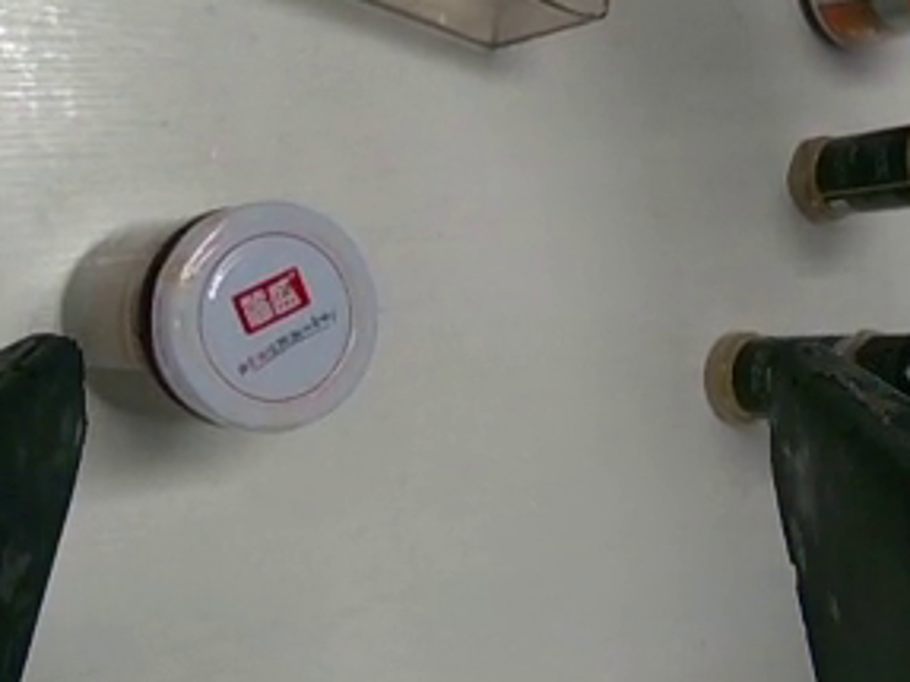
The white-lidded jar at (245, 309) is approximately 5.5 cm in width.
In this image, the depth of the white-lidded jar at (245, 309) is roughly 32.3 cm.
